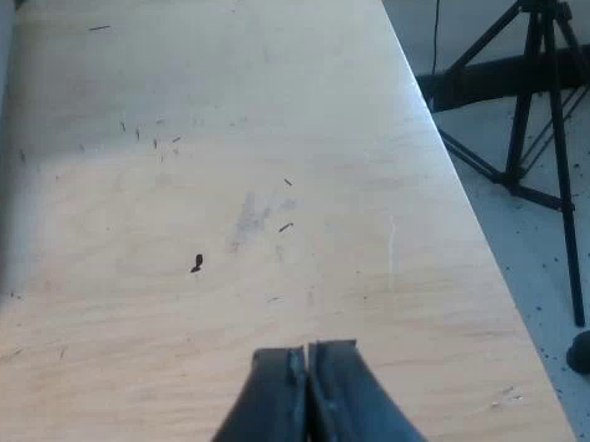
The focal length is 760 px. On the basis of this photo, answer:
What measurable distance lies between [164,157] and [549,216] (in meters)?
1.057

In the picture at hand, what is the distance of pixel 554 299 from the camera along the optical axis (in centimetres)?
128.3

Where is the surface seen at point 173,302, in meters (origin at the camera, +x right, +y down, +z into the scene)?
(-0.067, 0.045, 0.420)

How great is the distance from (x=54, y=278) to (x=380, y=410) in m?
0.382

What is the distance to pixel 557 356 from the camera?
1211 millimetres

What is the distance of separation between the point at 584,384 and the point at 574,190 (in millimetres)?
419

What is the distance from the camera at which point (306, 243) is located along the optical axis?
0.439 m

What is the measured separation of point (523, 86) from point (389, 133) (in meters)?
0.861

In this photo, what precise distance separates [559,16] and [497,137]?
42.9cm

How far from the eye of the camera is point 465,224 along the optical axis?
1.434 feet

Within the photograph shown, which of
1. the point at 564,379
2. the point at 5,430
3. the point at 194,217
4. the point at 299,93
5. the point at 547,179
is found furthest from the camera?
the point at 547,179

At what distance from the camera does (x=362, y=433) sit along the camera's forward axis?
83mm

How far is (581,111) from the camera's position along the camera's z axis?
1583 mm

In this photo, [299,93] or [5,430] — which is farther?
[299,93]

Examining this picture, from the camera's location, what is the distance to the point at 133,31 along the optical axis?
0.601 metres

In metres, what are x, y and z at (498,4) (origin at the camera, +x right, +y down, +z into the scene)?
(0.376, -0.401, 1.415)

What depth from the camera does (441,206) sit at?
0.448 metres

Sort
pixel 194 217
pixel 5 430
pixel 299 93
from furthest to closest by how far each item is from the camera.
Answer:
pixel 299 93 → pixel 194 217 → pixel 5 430

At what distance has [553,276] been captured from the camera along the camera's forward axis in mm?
1315

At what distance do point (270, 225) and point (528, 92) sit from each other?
3.114ft

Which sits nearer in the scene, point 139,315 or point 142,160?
point 139,315

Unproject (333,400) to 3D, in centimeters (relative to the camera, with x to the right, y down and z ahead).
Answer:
(0.5, 2.2, 9.2)

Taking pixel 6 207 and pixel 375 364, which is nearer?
pixel 375 364
